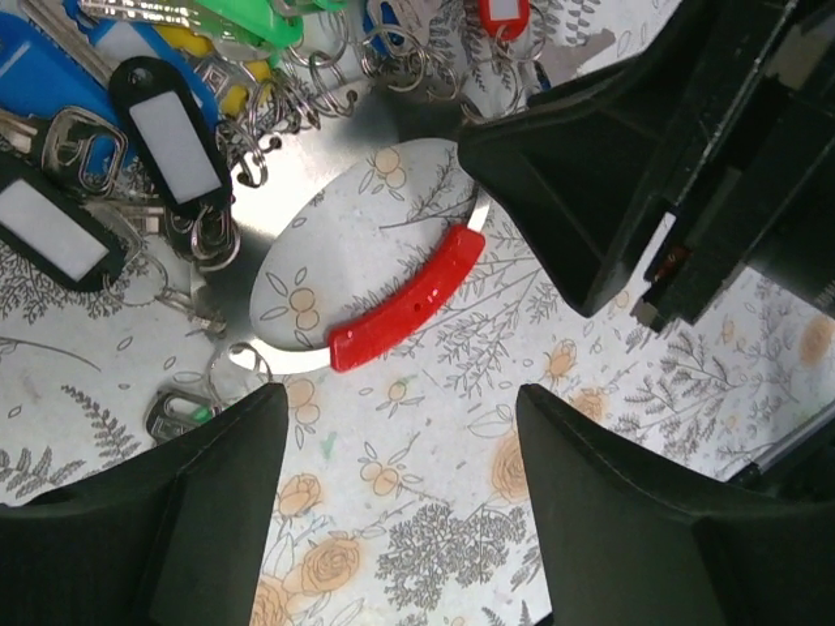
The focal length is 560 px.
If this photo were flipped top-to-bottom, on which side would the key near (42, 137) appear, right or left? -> Left
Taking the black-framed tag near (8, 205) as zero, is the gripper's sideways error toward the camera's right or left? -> Right
